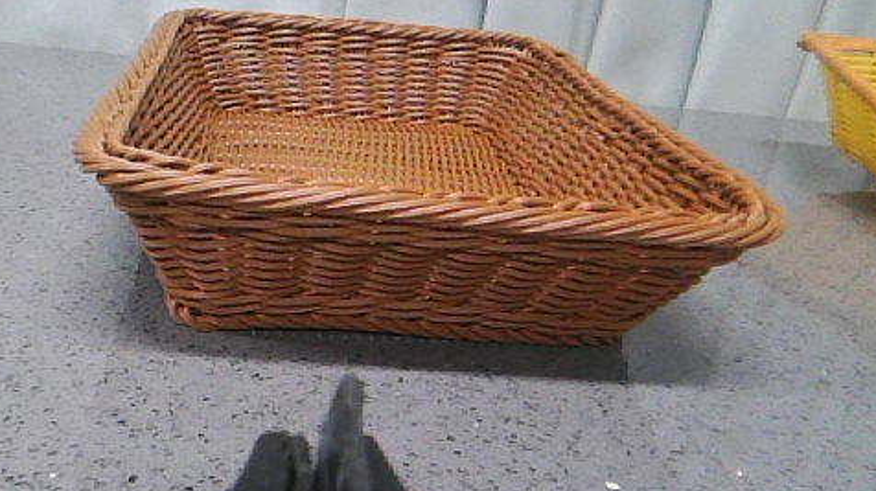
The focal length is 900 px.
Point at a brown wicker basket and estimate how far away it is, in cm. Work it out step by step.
Location: (416, 245)
Opposite edges: (79, 164), (765, 192)
Apparent span = √((765 - 79)² + (192 - 164)²) = 687 px
Actual span ≈ 23.7 cm
Distance = focal length · actual span / apparent span = 900 · 23.7 / 687 = 31.0 cm
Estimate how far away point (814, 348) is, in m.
0.366
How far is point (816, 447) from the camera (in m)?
0.297
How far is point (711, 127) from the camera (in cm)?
73.1
